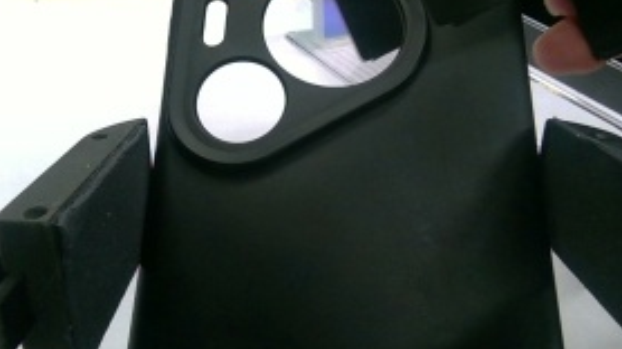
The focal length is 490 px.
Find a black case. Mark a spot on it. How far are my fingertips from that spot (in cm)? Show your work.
Where the fingertips would meet: at (336, 149), depth ≈ 11.2 cm
Black case: at (347, 276), depth ≈ 8.5 cm
Ahead = object depth - fingertip depth = 8.5 - 11.2 = -2.7 cm
Right of the fingertips ≈ 0.0 cm
Down from the fingertips ≈ 2.2 cm
Total distance = √(ahead² + right² + down²) = √((-2.7)² + 0.0² + 2.2²) = 3.5 cm
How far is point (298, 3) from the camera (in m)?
0.402
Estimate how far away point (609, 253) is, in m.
0.075
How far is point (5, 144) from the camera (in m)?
0.228
